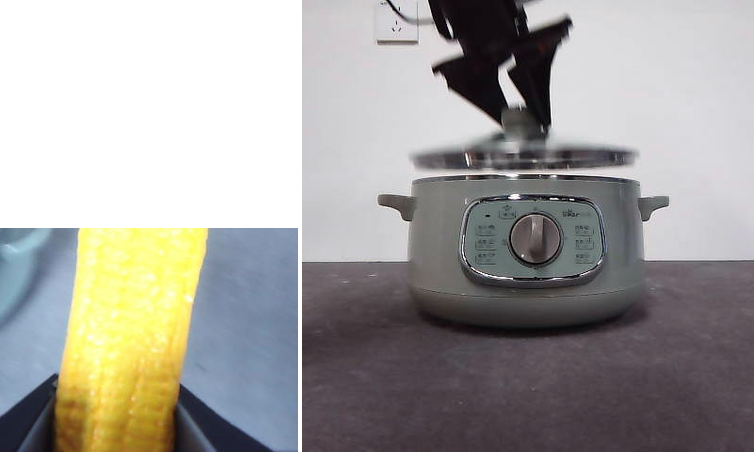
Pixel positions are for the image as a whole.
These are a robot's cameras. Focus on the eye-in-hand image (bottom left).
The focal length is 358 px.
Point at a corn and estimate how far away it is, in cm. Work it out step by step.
Pixel: (132, 315)
Edge pixels: (69, 320), (187, 336)
Span in pixels = √((187 − 69)² + (336 − 320)²) = 119 px
Physical span ≈ 3.3 cm
Depth = focal length × physical span / span in pixels = 358 × 3.3 / 119 = 9.9 cm
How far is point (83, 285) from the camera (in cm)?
9.8
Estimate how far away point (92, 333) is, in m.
0.10
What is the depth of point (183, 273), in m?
0.10
